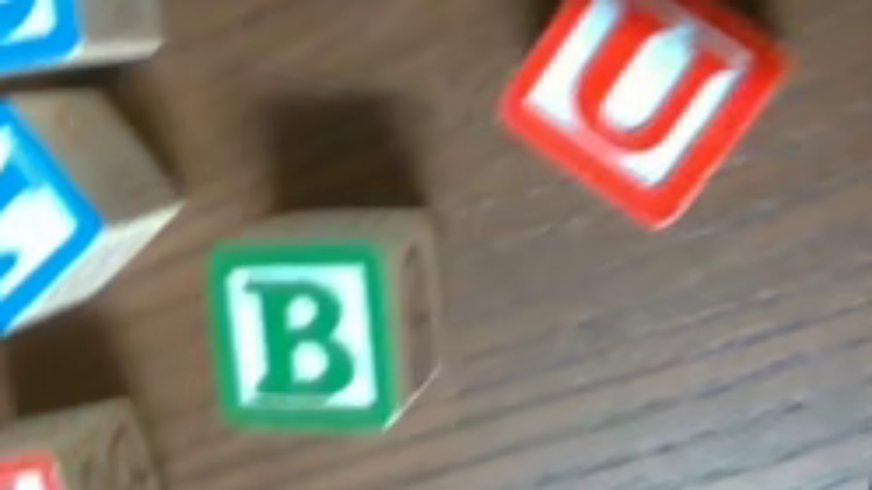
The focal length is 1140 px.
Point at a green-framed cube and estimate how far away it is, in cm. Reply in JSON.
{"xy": [327, 278], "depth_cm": 17.7}
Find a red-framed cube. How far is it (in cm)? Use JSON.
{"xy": [653, 71], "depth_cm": 15.8}
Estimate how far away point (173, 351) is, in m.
0.222
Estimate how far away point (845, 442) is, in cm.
18.2
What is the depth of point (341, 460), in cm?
21.2
